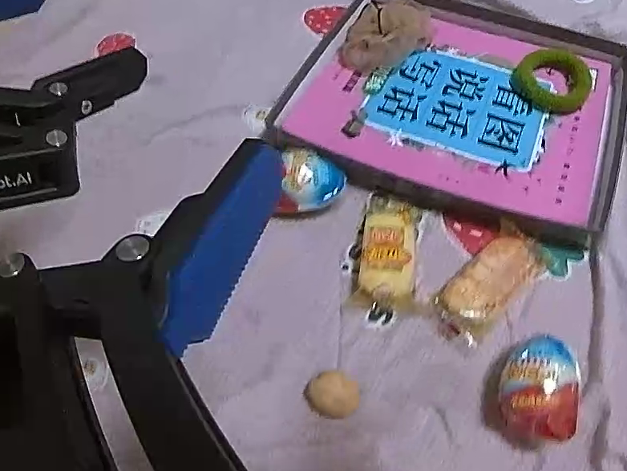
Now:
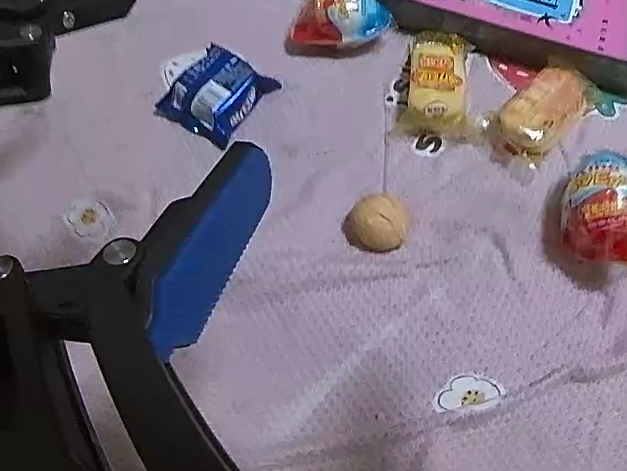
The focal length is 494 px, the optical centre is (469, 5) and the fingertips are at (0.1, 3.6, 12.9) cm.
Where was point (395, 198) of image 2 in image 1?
[347, 374]
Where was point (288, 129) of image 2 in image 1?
[250, 293]
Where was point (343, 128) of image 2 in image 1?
[301, 299]
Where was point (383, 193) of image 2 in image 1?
[337, 370]
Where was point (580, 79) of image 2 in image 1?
[530, 247]
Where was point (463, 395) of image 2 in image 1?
out of view
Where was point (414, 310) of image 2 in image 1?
[365, 466]
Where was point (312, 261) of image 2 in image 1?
[276, 425]
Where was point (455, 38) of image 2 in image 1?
[408, 205]
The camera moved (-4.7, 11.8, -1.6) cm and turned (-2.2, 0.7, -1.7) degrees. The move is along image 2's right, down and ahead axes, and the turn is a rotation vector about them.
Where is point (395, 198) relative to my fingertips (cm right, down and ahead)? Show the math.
Match in image 1: (347, 374)
Lens distortion: too large to triangulate
Estimated depth ≈ 27.3 cm
Right of the camera ≈ -4.3 cm
Down from the camera ≈ 11.4 cm
From the fingertips = (right, down, depth) − fingertips = (-4.3, 11.4, 27.3) − (0.1, 3.6, 12.9) = (-4.4, 7.8, 14.4) cm
Would the fingertips close on that exact spot? no
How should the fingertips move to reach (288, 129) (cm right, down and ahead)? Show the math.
Match in image 1: (250, 293)
Lens distortion: too large to triangulate
Estimated depth ≈ 32.2 cm
Right of the camera ≈ -12.7 cm
Down from the camera ≈ 8.7 cm
From the fingertips = (right, down, depth) − fingertips = (-12.7, 8.7, 32.2) − (0.1, 3.6, 12.9) = (-12.8, 5.1, 19.3) cm
Would the fingertips close on that exact spot? no
